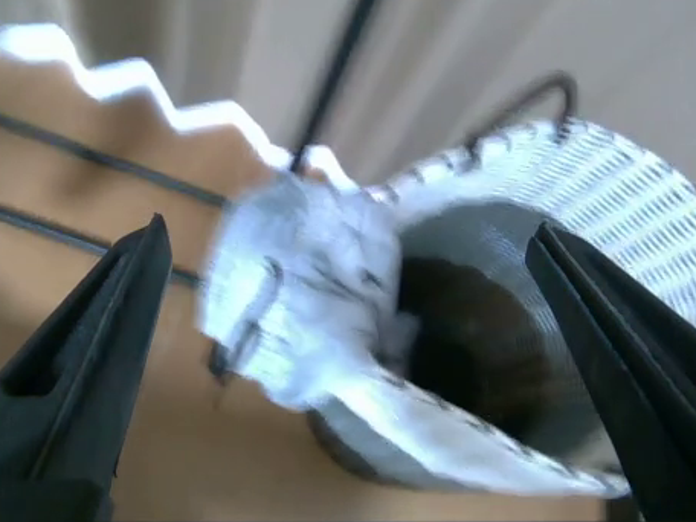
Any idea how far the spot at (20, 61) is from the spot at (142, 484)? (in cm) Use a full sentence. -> The segment joining the spot at (20, 61) and the spot at (142, 484) has a length of 71.5 cm.
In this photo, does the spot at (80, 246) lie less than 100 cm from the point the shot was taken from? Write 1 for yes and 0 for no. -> 1
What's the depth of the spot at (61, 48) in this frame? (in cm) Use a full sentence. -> In camera coordinates, the spot at (61, 48) has a depth of 84.2 cm.
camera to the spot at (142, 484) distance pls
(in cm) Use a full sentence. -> The camera sees the spot at (142, 484) at a depth of 63.2 cm.
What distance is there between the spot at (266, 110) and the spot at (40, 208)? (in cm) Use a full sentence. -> The vector from the spot at (266, 110) to the spot at (40, 208) has a length of 42.8 cm.
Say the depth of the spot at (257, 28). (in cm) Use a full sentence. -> From the lens, the spot at (257, 28) is about 77.9 cm away.
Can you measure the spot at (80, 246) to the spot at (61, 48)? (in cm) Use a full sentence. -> distance from the spot at (80, 246) to the spot at (61, 48) is roughly 39.3 cm
